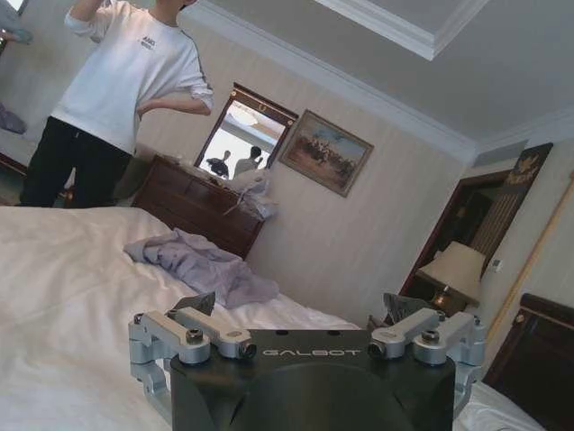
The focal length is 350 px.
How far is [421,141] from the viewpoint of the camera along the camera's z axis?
3644mm

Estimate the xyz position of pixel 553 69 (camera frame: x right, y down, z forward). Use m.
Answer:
(1.639, -0.896, 2.182)

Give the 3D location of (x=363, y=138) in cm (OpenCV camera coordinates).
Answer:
(78.6, -79.2, 364.5)

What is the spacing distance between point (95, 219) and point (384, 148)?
299.8 cm

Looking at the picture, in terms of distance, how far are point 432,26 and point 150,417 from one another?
9.425ft

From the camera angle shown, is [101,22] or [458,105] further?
[458,105]

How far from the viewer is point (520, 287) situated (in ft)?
6.777

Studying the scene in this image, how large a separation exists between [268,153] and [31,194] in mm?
2352

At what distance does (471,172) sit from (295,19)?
86.72 inches

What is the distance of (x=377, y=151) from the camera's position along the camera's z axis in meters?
3.646

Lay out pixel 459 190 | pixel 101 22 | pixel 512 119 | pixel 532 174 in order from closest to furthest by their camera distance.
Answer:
pixel 101 22, pixel 532 174, pixel 512 119, pixel 459 190

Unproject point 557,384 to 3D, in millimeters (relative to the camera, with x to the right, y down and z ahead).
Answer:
(1158, 725, 1512)

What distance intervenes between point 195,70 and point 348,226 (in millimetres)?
2387

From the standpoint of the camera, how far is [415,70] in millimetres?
2919

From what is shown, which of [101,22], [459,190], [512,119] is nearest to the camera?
[101,22]

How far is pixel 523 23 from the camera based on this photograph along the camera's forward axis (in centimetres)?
196.9

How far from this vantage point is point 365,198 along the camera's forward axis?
11.984ft

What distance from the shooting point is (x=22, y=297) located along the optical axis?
2.041 feet

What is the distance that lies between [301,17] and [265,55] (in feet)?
2.422

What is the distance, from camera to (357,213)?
143.90 inches

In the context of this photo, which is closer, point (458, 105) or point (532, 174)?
point (532, 174)

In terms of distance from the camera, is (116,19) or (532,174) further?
(532,174)

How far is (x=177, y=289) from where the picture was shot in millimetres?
1051
